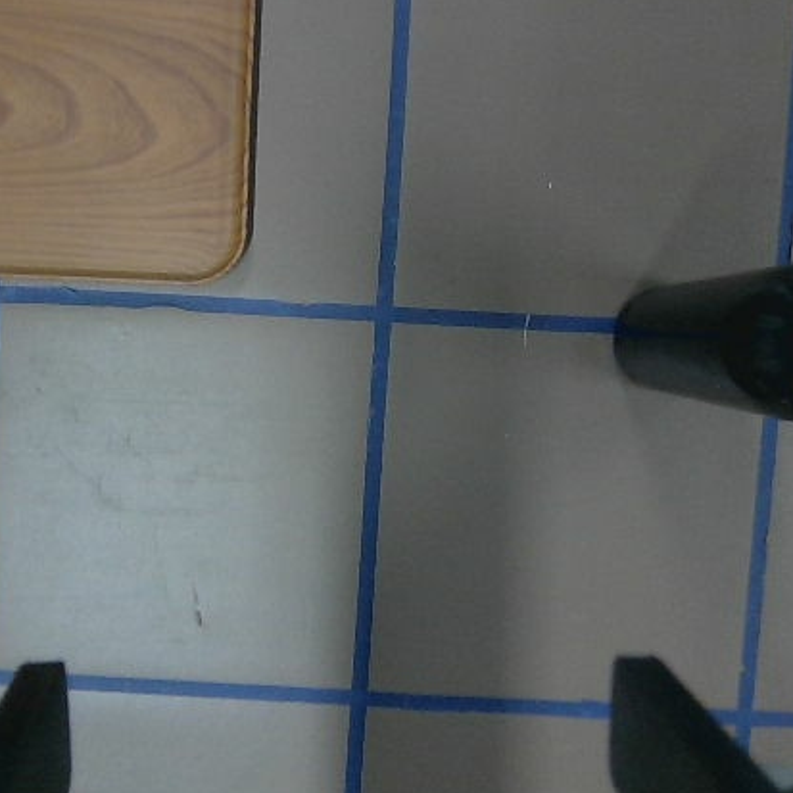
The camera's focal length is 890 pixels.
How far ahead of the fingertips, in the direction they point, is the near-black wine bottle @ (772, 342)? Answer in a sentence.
The gripper's remaining advance to be level with the near-black wine bottle @ (772, 342) is 22.4 cm.
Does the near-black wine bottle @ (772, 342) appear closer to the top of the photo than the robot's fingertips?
Yes.
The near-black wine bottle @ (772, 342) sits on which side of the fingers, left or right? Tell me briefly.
The near-black wine bottle @ (772, 342) lies to the gripper's right.
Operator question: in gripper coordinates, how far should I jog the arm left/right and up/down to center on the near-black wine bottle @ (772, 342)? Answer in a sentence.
The gripper should go 20.5 cm to the right and 4.2 cm up.
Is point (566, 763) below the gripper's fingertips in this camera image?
Yes.
